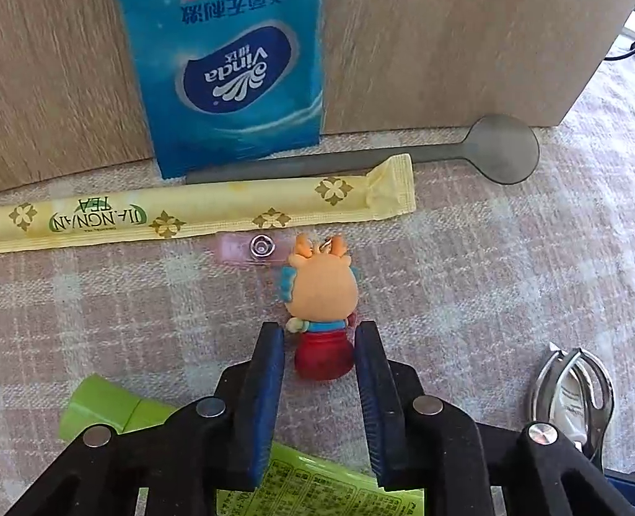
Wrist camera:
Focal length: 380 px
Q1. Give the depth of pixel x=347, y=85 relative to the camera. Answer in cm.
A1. Maybe 13.0 centimeters.

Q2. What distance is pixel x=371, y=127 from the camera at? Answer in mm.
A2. 154 millimeters.

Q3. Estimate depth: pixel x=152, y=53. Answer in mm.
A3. Roughly 89 millimeters from the viewpoint.

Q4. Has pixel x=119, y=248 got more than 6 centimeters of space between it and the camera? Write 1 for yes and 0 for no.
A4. 1

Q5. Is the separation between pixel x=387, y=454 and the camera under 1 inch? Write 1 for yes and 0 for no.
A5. 0

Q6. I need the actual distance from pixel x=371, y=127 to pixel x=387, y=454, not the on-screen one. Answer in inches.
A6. Estimated: 5.0 inches.

